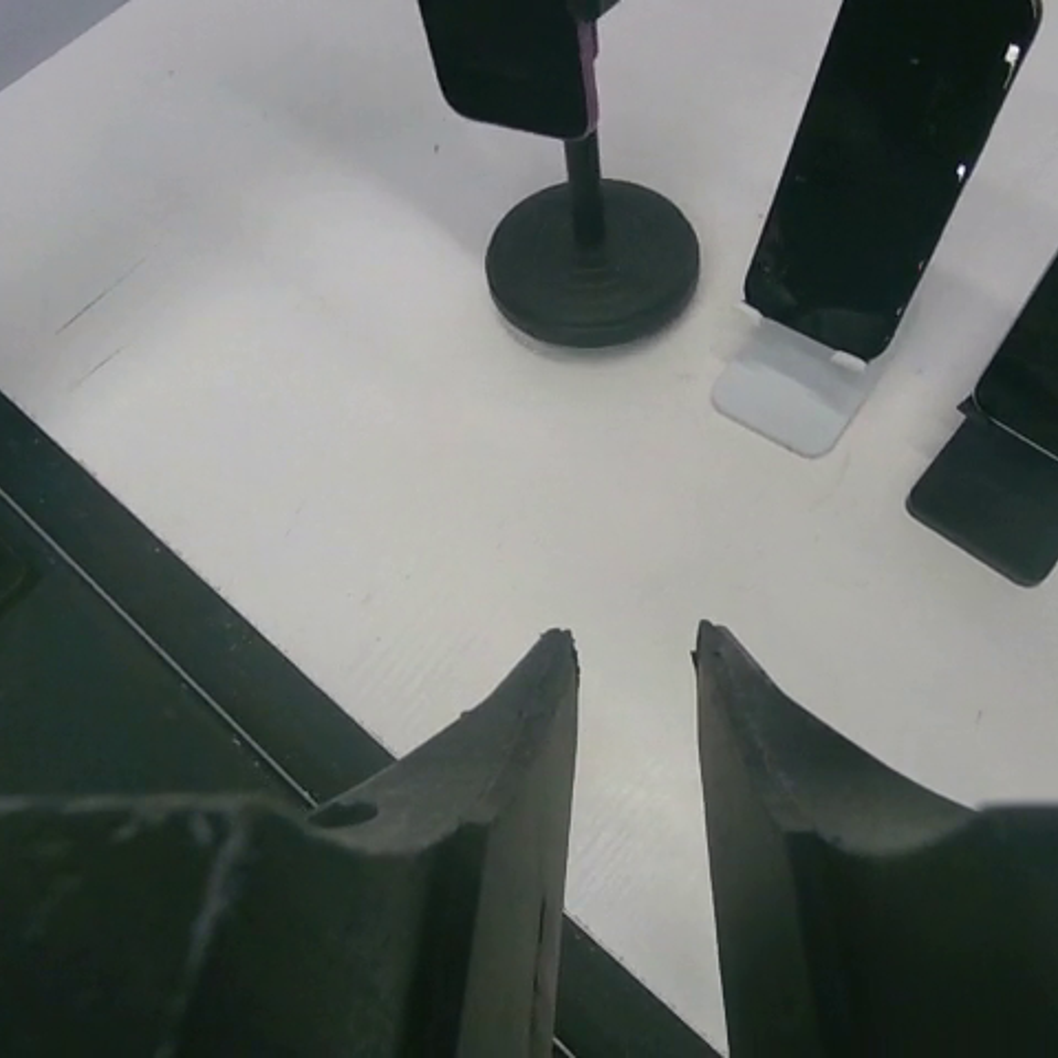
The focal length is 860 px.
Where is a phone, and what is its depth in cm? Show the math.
Pixel: (915, 76)
Opposite edges: (805, 115), (961, 186)
Span in pixels = √((961 − 805)² + (186 − 115)²) = 171 px
Real span ≈ 6.9 cm
Depth = focal length × real span ÷ span in pixels = 860 × 6.9 ÷ 171 = 34.7 cm
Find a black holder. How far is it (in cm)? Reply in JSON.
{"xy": [591, 263], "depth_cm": 44.4}
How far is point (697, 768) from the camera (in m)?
0.360
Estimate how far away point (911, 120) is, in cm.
32.7
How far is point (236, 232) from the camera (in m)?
0.503
